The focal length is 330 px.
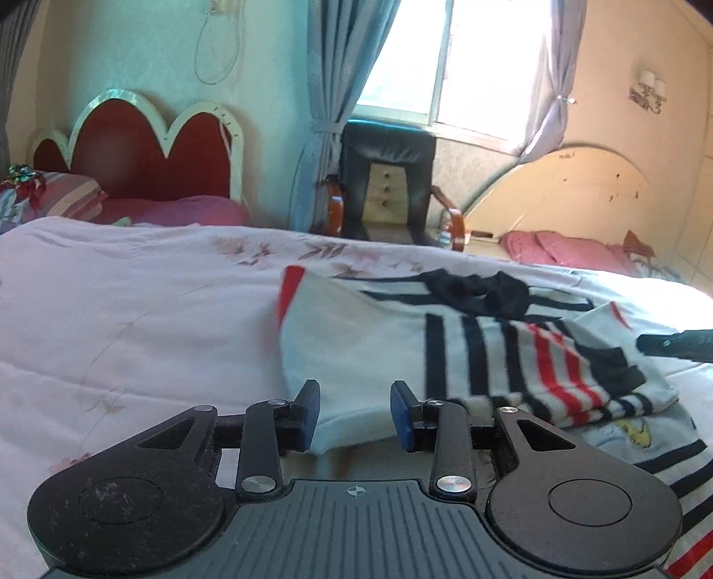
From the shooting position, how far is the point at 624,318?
0.38m

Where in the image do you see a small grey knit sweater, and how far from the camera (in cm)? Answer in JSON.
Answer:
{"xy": [366, 339], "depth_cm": 28.8}

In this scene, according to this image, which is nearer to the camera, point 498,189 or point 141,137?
point 141,137

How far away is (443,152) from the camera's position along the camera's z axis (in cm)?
154.1

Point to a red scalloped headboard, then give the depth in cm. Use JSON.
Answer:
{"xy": [138, 156], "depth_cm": 128.3}

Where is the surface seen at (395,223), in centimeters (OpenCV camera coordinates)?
(18.7, -40.4, 153.9)

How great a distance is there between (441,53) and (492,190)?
786 millimetres

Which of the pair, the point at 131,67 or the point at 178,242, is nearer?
the point at 178,242

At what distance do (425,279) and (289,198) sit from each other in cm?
136.6

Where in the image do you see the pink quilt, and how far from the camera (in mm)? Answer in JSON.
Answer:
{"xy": [134, 321], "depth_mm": 263}

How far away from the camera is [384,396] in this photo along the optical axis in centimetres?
23.4

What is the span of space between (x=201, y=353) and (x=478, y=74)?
71.48 inches

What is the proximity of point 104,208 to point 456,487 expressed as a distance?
1.77m

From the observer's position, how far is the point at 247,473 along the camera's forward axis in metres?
0.07

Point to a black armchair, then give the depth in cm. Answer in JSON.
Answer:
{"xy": [388, 178], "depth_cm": 145.4}

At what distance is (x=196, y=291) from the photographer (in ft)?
1.05

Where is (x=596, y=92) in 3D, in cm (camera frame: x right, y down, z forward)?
(142.1, -127.6, 124.9)

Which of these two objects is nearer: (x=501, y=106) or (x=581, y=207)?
(x=501, y=106)

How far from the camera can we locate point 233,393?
0.727 feet

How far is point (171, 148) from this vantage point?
4.275 feet

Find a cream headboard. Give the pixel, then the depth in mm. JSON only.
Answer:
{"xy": [571, 187], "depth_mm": 1580}

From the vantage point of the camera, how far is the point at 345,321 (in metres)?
0.30
